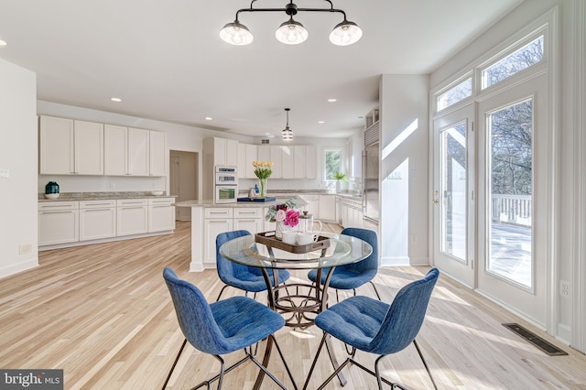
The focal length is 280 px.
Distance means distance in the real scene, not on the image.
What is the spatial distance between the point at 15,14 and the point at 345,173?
25.1 feet

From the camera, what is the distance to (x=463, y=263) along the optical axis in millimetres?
3326

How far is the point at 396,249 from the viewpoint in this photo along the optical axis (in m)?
4.10

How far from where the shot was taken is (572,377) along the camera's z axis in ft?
5.61

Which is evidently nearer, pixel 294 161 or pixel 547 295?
pixel 547 295

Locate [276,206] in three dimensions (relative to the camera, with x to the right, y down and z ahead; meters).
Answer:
(-0.12, 0.09, 2.08)

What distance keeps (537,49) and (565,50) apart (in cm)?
33

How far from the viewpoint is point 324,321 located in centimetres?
147

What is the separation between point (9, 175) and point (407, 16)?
504 centimetres

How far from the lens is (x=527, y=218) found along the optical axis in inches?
97.4

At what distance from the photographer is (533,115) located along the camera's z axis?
2.37 meters

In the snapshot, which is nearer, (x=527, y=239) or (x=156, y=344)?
(x=156, y=344)

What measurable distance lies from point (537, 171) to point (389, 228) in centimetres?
198

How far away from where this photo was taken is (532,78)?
236 centimetres

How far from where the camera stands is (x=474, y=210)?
10.2 feet

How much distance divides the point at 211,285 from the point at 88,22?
2989 mm

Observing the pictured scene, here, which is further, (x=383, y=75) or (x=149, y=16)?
(x=383, y=75)

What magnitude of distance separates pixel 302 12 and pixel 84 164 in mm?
5235

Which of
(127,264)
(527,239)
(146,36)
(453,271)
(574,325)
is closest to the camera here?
(574,325)

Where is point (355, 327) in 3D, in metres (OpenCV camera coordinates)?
(0.34, 0.71, 1.50)

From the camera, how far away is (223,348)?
1.24 m

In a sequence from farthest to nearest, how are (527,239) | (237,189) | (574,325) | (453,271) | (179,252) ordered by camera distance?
(237,189) → (179,252) → (453,271) → (527,239) → (574,325)

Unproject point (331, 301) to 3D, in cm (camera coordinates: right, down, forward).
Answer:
(40, 109, 287)
